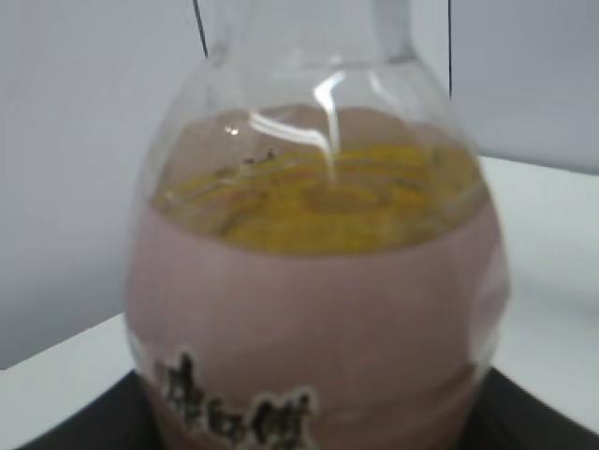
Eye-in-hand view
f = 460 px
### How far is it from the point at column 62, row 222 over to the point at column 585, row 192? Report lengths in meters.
0.623 m

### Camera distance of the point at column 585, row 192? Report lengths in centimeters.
59.0 cm

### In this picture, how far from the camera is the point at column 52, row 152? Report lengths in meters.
0.474 m

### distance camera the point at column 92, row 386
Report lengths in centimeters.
37.3 cm

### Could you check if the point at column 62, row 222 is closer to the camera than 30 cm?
no

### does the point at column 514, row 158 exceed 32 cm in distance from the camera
yes

